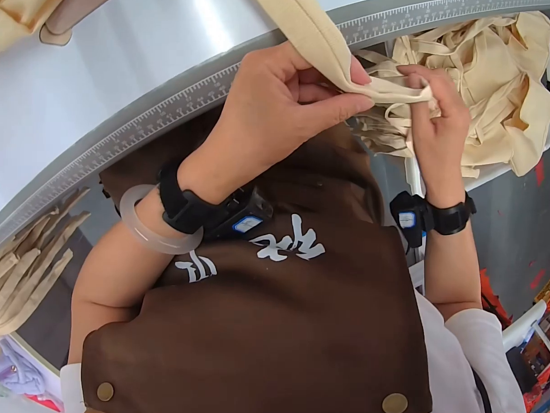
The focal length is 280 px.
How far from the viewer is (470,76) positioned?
49.9 centimetres

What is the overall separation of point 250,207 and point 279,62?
0.373 ft

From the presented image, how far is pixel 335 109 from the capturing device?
171mm

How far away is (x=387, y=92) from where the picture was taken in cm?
17.7

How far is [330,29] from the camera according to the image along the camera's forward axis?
0.434 feet

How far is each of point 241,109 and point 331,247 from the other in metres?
0.125

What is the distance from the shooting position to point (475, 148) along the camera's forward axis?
0.550m

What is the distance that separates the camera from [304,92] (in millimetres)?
200

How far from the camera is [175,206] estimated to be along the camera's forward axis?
192 mm

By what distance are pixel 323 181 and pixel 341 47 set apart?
0.721ft

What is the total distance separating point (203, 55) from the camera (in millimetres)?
180

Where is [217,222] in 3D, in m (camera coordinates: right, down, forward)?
(-0.048, 0.013, 0.226)

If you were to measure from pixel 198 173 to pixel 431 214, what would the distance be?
24.8 cm

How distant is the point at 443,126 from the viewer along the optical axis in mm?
210

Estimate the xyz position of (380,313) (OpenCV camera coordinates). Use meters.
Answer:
(0.066, 0.069, 0.159)

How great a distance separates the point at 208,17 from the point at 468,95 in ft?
2.143

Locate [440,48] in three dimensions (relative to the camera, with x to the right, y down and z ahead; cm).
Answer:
(34.6, -32.1, 43.3)
